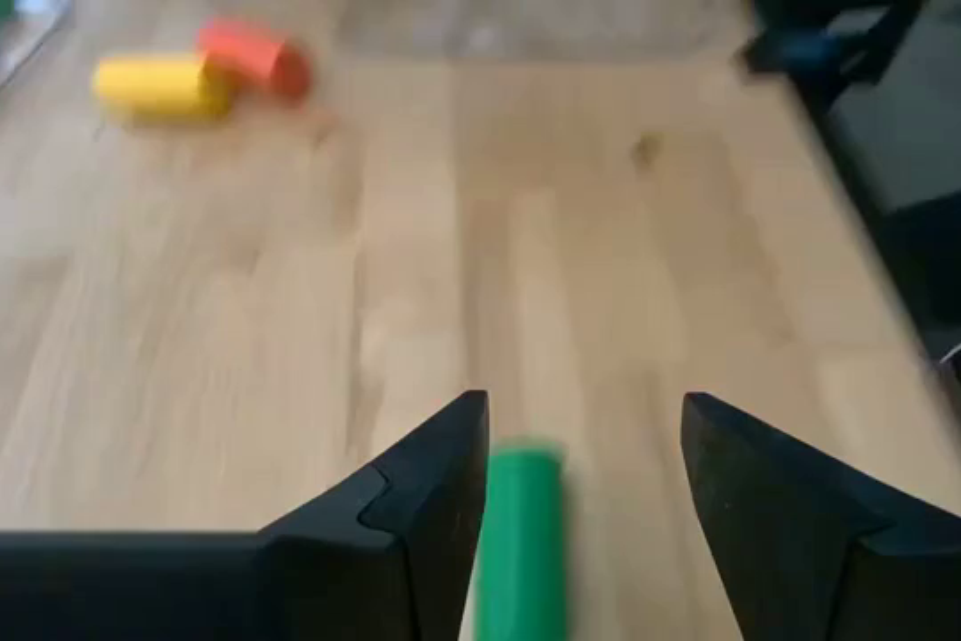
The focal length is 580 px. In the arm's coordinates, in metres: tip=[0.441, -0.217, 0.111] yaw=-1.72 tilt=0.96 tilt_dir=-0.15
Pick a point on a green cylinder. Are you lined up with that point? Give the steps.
Green cylinder: pixel (524, 542)
Spot straight below the gripper: (565, 548)
Gap right in the image: about -0.013 m
Gap up in the image: about 0.001 m
Image right, in the arm's axes = (cos(yaw), sin(yaw)) = (cos(-1.72), sin(-1.72)) = (-0.149, -0.989)
Image up, in the arm's axes = (-sin(yaw), cos(yaw)) = (0.989, -0.149)
Move = gap right * image right + gap up * image up = -0.013 * (-0.149, -0.989) + 0.001 * (0.989, -0.149) = (0.003, 0.013) m
Target = tip + move = (0.441, -0.217) + (0.003, 0.013) = (0.444, -0.204) m
Length of the move = sqrt(0.003^2 + 0.013^2) = 0.013 m
Lined up (within 0.02 m)? 0.013 < 0.02, so yes
